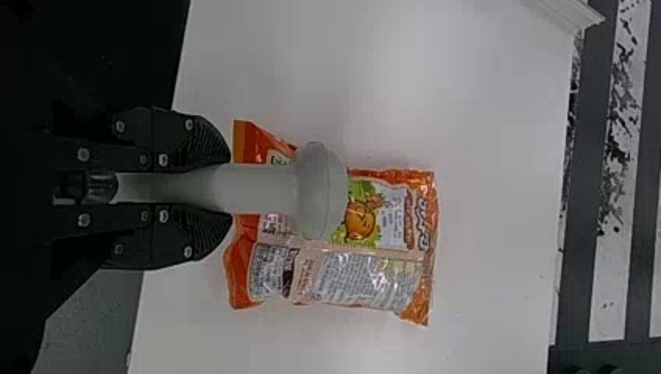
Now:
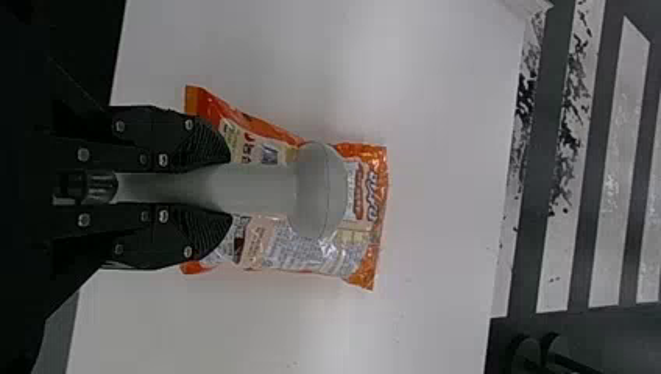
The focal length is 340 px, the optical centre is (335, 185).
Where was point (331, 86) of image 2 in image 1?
[377, 111]
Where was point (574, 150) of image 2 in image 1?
[623, 164]
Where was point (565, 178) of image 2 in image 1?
[614, 194]
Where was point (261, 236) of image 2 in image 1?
[309, 268]
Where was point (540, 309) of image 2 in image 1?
[593, 338]
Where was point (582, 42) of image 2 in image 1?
[627, 51]
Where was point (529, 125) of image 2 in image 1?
[571, 139]
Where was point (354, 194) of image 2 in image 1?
[404, 222]
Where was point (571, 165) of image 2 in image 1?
[620, 181]
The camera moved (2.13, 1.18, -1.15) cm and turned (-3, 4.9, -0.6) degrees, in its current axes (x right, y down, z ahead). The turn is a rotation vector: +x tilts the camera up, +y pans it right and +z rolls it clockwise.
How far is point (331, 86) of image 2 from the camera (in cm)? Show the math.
Same point in image 1: (377, 111)
Lens distortion: small
With the camera's turn undone = (377, 111) rotated by (3, -4.9, 0.6) degrees = (349, 93)
Parallax in x = 349 − 331 = 18 px
Pixels from centre = 349 − 335 = 14 px
Depth = (focal length × move right − pixels from centre × move ahead) ÷ parallax = (340 × 2.13 − 14 × (-1.15)) ÷ 18 = (724.2 − (-16.1)) ÷ 18 = 740.3 ÷ 18 = 41.1 cm
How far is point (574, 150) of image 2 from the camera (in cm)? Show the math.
Same point in image 1: (623, 164)
Lens distortion: small
With the camera's turn undone = (623, 164) rotated by (3, -4.9, 0.6) degrees = (578, 151)
Parallax in x = 578 − 574 = 4 px, too small to triangulate
Estimated depth ≈ 227.2 cm
